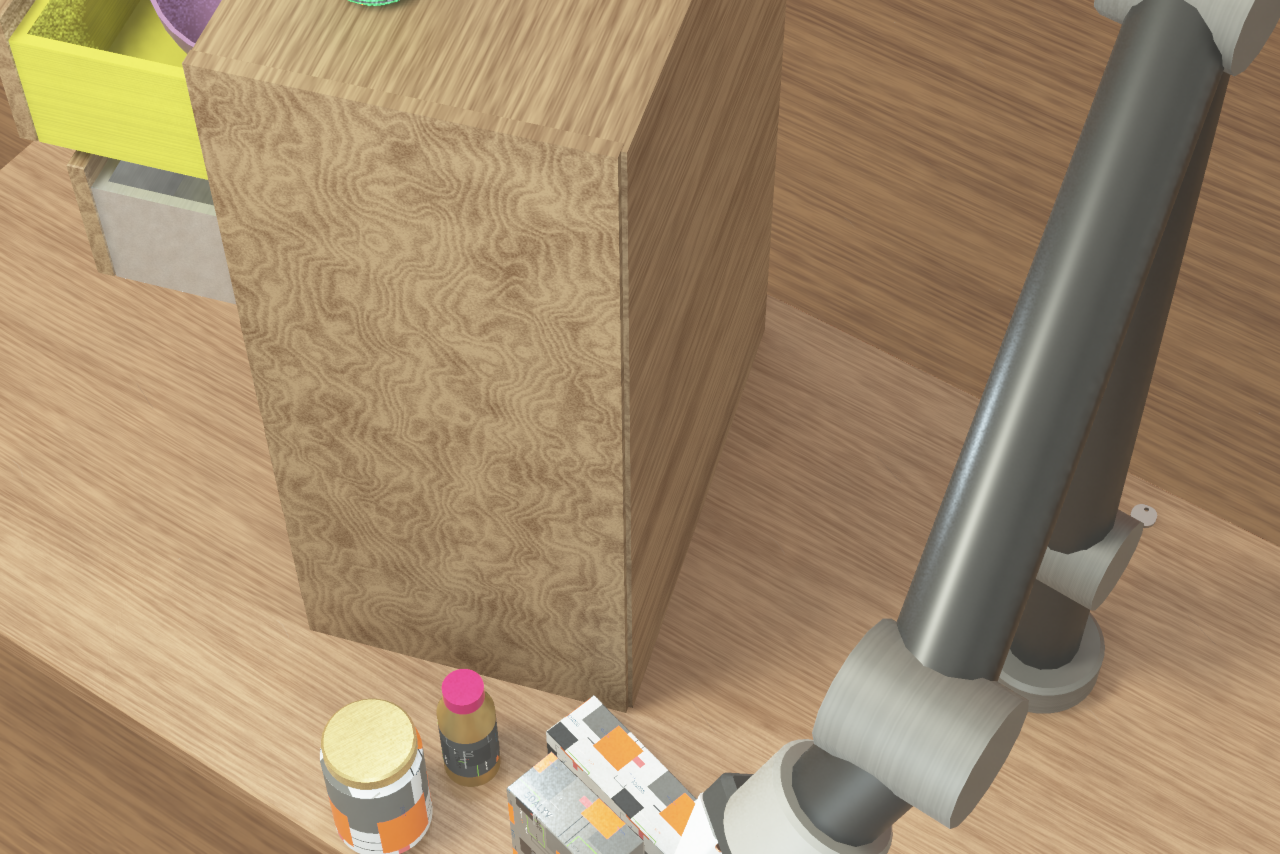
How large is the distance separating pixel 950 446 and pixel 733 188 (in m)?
0.369

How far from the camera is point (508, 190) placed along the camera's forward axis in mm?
1266

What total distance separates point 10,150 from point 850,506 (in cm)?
184.9

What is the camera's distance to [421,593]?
1647 millimetres

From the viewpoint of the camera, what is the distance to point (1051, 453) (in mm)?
1081

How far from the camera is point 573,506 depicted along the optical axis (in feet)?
4.913

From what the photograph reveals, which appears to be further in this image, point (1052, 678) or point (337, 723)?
point (1052, 678)

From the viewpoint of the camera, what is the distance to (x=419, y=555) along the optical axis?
1606mm

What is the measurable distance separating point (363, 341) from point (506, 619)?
30.4cm

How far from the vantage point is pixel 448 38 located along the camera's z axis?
1276 mm

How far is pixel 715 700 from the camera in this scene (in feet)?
5.588

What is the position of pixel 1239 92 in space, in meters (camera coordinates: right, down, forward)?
(0.887, -0.495, 3.302)

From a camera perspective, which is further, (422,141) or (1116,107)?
(422,141)

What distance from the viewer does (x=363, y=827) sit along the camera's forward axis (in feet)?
5.191

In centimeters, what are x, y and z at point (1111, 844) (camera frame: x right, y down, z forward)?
(34.4, 30.5, 162.9)

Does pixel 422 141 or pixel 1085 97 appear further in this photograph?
pixel 1085 97

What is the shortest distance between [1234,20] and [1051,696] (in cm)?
69.8
